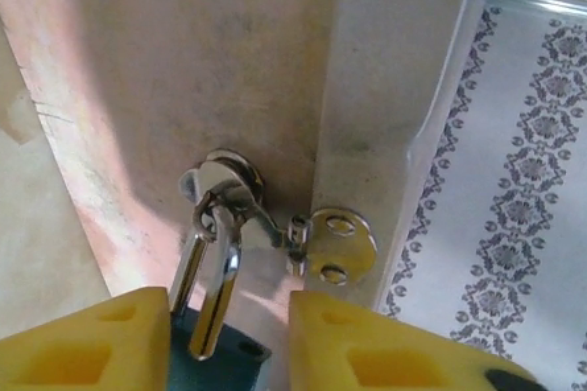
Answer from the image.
Operator: Give me the side offset to the hasp seen at 339,245, measured from the fingertips.
Robot: Maybe 0.7 inches right.
Operator: My fingers need to get to the padlock seen at 207,386. Left or right, up or down, forward or back, by how much each?
Robot: To get to the padlock seen at 207,386: 0.2 inches left, 0.5 inches down and 0.2 inches back.
Operator: How far up or down in the gripper frame must the TCP shift to be aligned with the hasp seen at 339,245?
Robot: Nudge it 0.6 inches up.
